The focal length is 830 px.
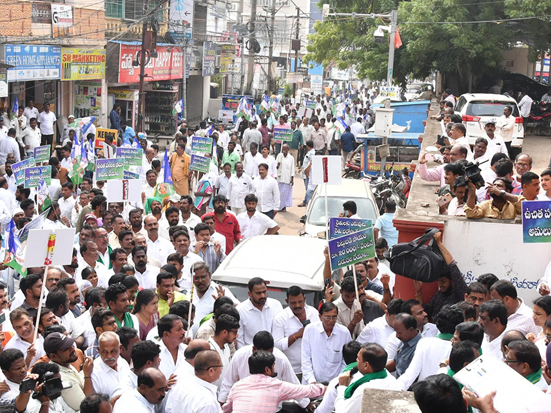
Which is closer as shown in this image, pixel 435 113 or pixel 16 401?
pixel 16 401

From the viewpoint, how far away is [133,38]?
32711 millimetres

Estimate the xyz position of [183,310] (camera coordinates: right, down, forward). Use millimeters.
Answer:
(-828, 939, 7440)

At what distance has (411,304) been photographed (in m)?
6.76

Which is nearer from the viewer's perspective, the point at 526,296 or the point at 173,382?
the point at 173,382

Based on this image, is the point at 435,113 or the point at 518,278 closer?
the point at 518,278

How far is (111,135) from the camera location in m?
17.5

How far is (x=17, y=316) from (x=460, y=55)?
987 inches

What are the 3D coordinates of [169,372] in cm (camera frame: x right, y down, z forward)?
(-82, 127, 629)

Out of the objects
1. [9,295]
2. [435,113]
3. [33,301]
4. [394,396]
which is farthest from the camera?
[435,113]

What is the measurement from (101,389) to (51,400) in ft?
2.05

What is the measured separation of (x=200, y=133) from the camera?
20.8 metres

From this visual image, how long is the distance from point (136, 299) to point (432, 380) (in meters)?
4.44

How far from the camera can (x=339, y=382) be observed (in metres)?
5.52

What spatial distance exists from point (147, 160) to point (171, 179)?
5.50ft

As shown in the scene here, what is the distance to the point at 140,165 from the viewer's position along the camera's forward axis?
12992 millimetres

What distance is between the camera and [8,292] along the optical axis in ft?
28.5

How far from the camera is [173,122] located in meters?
36.1

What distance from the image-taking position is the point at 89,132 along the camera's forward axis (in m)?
17.0

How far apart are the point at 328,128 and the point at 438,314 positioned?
60.7ft

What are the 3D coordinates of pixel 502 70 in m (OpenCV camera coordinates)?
(8.71, -5.21, 32.16)

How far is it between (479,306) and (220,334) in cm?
205

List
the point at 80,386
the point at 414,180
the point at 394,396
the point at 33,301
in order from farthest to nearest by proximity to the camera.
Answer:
the point at 414,180, the point at 33,301, the point at 80,386, the point at 394,396
